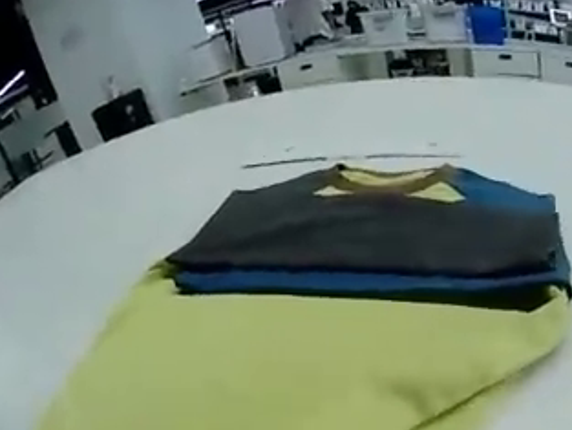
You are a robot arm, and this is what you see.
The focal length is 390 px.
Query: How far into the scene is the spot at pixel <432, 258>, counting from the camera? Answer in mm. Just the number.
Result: 250
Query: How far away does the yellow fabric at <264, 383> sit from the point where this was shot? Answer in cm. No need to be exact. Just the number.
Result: 20
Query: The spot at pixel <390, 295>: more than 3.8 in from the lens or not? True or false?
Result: true
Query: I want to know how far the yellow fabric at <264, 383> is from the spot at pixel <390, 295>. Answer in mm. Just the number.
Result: 98
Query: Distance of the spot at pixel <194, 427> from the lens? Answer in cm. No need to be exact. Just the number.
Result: 18
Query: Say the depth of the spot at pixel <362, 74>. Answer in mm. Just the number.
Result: 2662
